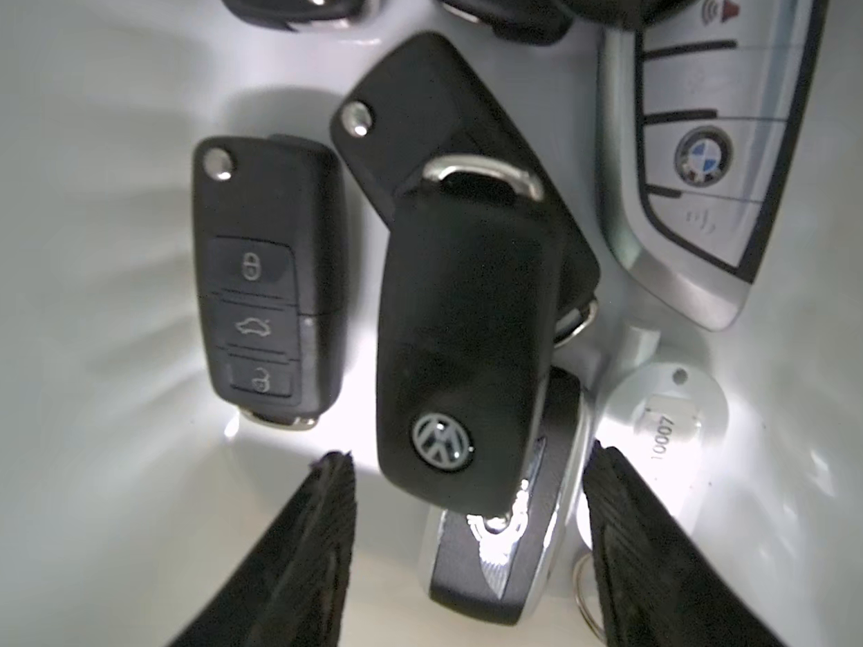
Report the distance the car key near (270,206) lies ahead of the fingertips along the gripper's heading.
In the pointing direction, the distance still to close between the jaws and the car key near (270,206) is 43 millimeters.
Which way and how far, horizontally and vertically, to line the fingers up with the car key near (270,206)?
Aligning the claw with the car key near (270,206) in the end effector's frame takes 48 millimeters to the left and 49 millimeters up.
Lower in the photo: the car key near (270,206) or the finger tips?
In the photo, the finger tips appear lower than the car key near (270,206).
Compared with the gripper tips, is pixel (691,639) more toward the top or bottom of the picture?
Pixel (691,639) is nearer the bottom of the picture than the gripper tips.
